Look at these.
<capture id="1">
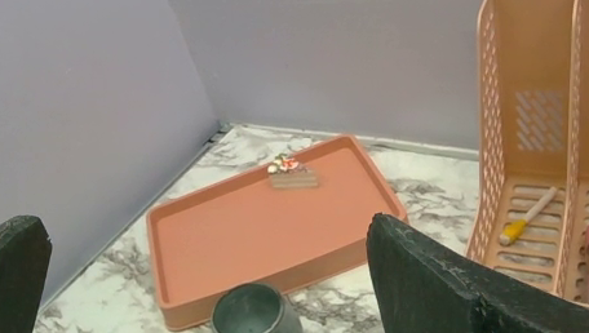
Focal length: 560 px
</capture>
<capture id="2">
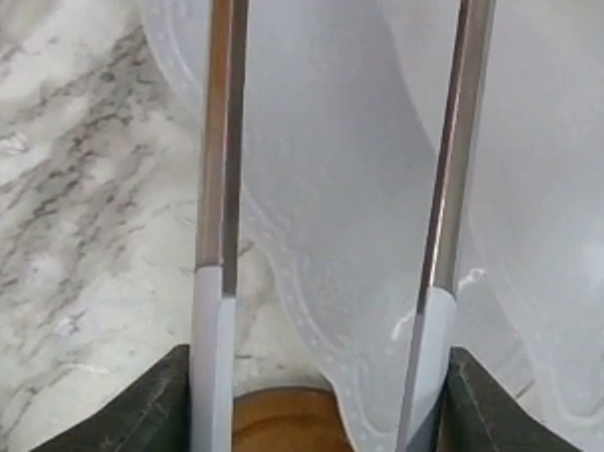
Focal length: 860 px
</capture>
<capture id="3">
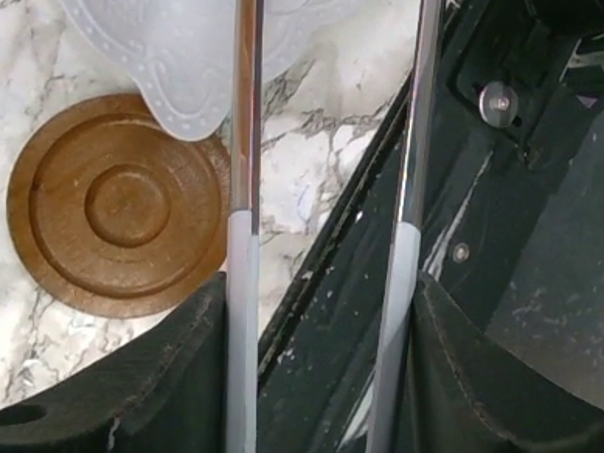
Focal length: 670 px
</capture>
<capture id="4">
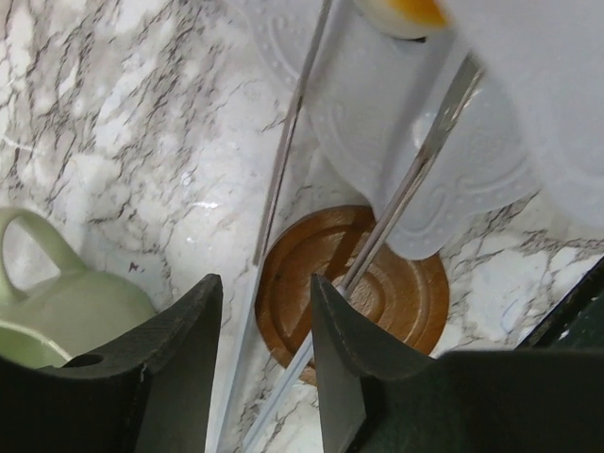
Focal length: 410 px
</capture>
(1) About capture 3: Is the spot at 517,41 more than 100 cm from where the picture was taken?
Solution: no
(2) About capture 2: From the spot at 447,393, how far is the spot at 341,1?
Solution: The distance of the spot at 447,393 from the spot at 341,1 is about 24.8 cm.
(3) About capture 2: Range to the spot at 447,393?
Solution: Seen from the camera, the spot at 447,393 lies at a depth of 12.2 cm.
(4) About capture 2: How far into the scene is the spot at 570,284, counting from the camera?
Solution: Measured from the camera, the spot at 570,284 is 21.8 cm away.
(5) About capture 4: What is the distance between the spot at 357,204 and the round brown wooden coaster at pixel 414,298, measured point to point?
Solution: The 3D distance between the spot at 357,204 and the round brown wooden coaster at pixel 414,298 comes to 6.2 cm.
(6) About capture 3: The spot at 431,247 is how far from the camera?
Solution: The spot at 431,247 sits 41.3 cm from the camera.
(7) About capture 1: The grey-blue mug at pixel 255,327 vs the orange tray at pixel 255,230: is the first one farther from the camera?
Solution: no
